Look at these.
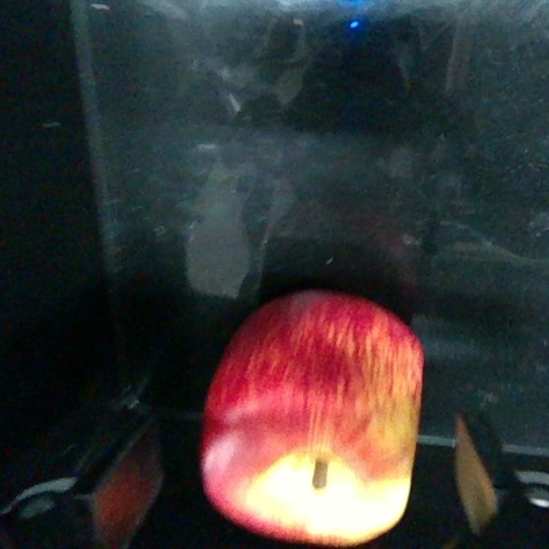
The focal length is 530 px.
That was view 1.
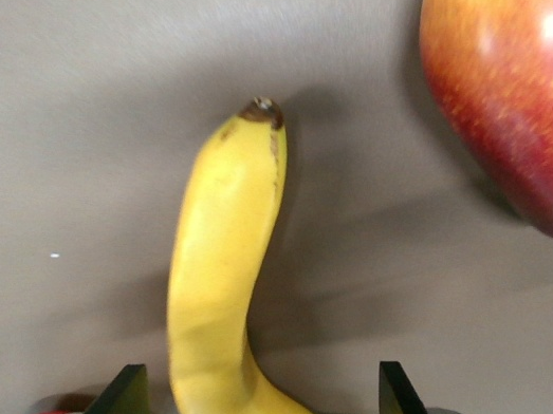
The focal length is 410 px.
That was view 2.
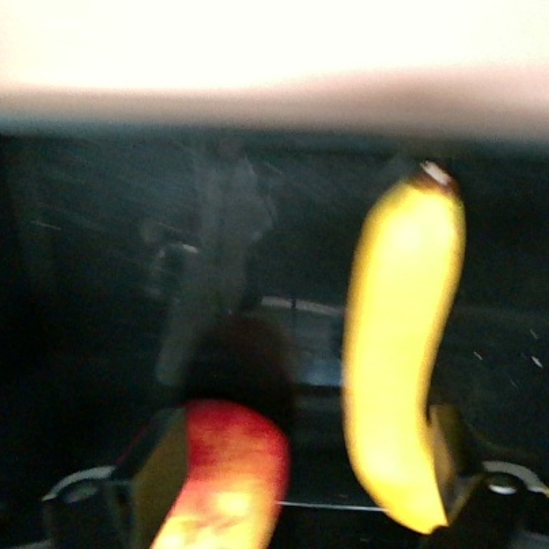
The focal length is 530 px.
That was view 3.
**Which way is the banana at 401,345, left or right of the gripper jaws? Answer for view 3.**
Right.

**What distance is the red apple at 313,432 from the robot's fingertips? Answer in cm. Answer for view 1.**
Approximately 2.0 centimetres.

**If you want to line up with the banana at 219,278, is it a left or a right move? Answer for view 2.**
Left.

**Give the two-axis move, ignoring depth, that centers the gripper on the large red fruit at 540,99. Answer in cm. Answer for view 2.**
Right by 7.8 centimetres, then up by 9.9 centimetres.

